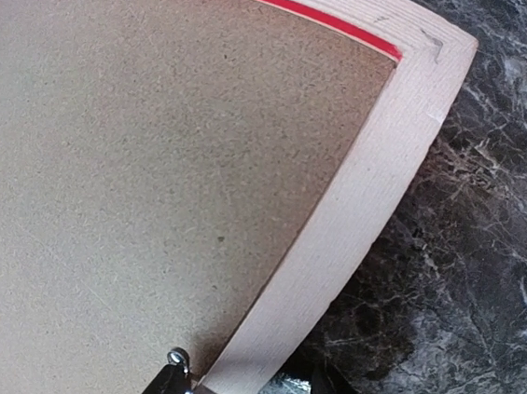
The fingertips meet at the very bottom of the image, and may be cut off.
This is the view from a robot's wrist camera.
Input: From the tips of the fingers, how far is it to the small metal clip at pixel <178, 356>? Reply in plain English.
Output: From the end effector fingertips to the small metal clip at pixel <178, 356> it is 27 millimetres.
